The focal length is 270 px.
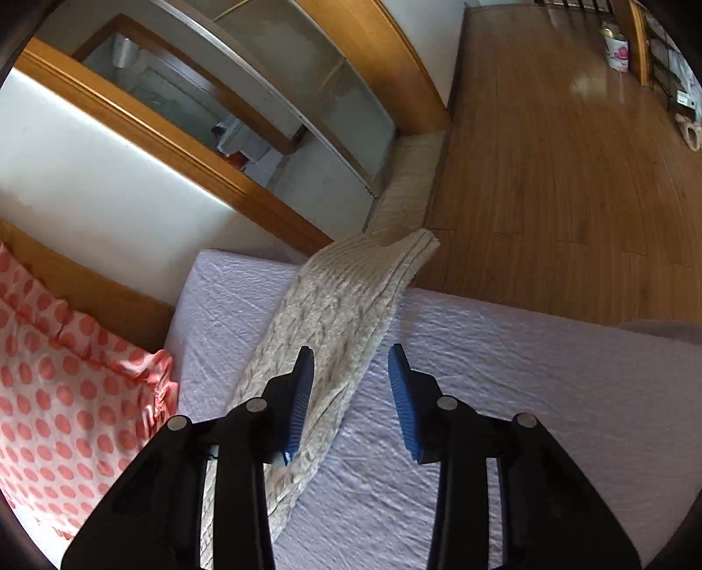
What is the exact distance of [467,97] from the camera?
43.14 inches

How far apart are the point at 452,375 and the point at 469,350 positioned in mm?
14

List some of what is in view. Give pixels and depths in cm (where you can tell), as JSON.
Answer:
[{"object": "wooden-framed glass cabinet", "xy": [263, 101]}, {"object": "wooden floor", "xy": [549, 154], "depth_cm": 74.4}]

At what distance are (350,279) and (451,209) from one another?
0.879 m

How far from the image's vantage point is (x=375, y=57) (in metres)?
0.891

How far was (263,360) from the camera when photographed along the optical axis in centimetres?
18.7

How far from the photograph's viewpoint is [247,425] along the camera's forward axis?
0.219 ft

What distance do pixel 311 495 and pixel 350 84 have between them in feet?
4.550

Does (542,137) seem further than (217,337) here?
Yes

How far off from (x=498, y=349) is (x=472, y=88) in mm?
1621

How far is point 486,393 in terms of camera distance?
0.101m

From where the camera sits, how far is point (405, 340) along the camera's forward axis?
0.441ft

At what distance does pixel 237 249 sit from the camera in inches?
17.02

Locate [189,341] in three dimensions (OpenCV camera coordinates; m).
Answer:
(-0.191, 0.067, 0.274)

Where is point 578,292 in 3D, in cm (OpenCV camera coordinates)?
(64.4, 2.0, 56.3)

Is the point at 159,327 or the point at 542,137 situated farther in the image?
the point at 542,137

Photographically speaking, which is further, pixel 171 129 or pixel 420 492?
pixel 171 129

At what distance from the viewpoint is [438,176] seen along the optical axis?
1008mm
